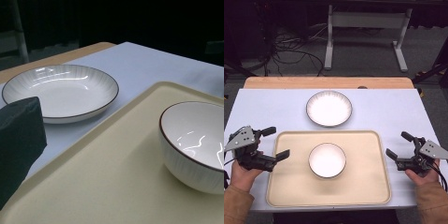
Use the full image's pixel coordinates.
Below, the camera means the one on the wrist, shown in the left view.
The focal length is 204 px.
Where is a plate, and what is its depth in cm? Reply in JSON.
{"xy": [60, 92], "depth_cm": 37.2}
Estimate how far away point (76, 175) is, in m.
0.23
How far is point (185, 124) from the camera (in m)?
0.25
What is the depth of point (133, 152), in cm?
26.4
